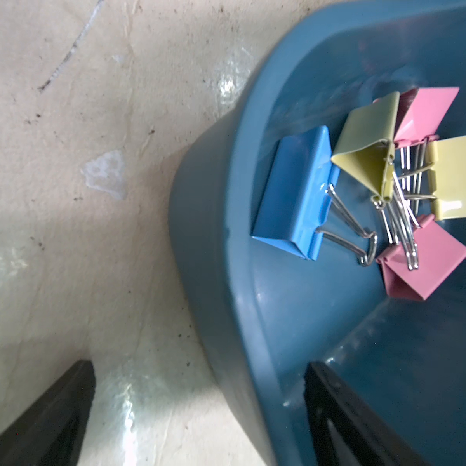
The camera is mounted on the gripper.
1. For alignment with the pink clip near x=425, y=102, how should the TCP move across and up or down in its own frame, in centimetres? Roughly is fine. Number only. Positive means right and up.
[13, 8]
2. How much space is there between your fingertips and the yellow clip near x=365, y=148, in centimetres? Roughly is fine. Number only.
12
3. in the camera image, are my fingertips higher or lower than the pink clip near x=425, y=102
lower
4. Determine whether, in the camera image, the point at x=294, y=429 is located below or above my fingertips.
below
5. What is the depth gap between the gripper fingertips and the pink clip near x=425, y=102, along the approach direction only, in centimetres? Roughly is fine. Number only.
10
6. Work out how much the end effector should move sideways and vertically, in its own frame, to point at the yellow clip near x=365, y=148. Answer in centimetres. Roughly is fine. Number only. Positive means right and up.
[8, 6]
